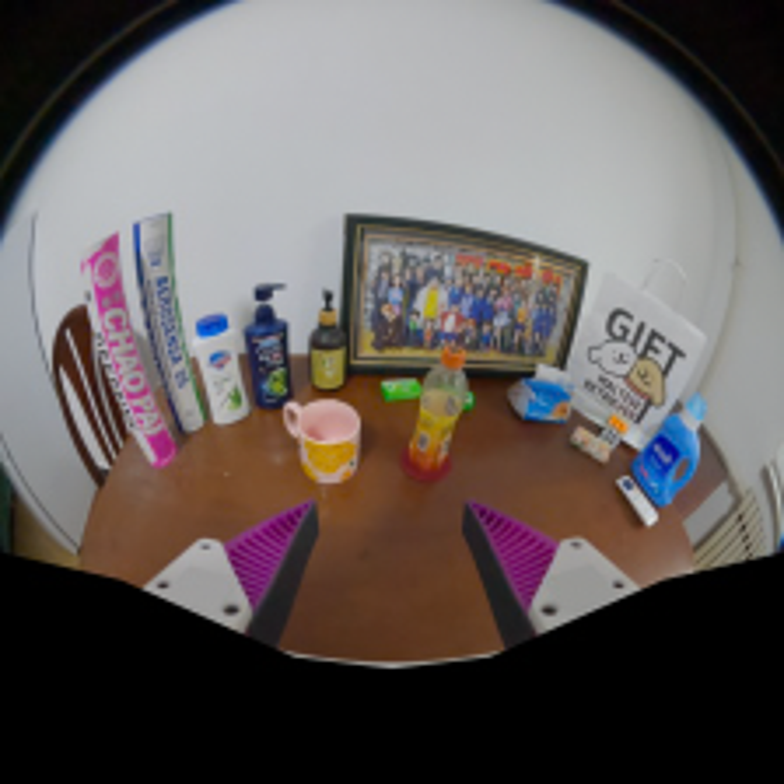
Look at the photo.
**How far into the scene is the orange cap at 453,358, counting from the camera in inches?**
From the viewpoint of this photo, the orange cap at 453,358 is 14.6 inches away.

**How far into the scene is the cup at 323,432, counting from the camera in inches?**
From the viewpoint of this photo, the cup at 323,432 is 19.6 inches away.

**How far into the scene is the bottle at 264,337, counting from the camera in inches?**
From the viewpoint of this photo, the bottle at 264,337 is 18.9 inches away.

